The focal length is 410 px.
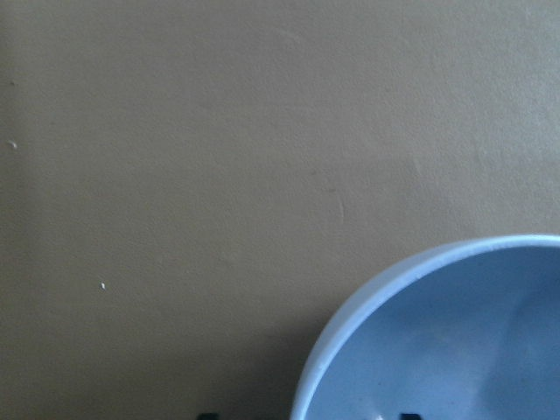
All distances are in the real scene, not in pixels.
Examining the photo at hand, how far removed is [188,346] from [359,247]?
0.265 feet

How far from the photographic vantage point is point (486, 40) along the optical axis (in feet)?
0.55

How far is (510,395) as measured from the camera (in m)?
0.17

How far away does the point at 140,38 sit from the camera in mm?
158

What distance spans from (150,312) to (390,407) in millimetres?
104

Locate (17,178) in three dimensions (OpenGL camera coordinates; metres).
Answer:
(-0.102, 0.013, -0.158)

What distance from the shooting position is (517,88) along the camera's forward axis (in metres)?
0.17

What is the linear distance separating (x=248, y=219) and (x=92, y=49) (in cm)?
8.9

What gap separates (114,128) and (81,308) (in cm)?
7.3

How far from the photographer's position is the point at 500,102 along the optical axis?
16.9cm

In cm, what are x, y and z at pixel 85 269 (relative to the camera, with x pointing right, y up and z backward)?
(-7.7, -2.2, -16.1)

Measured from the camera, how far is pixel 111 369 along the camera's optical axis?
0.539 feet

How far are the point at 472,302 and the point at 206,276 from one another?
0.352 ft

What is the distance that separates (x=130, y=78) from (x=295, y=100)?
0.07 m

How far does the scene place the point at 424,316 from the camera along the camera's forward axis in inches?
6.38

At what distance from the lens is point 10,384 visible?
16.2 centimetres

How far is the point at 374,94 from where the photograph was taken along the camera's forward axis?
165 millimetres

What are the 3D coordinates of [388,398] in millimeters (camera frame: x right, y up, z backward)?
(44, -75, -164)
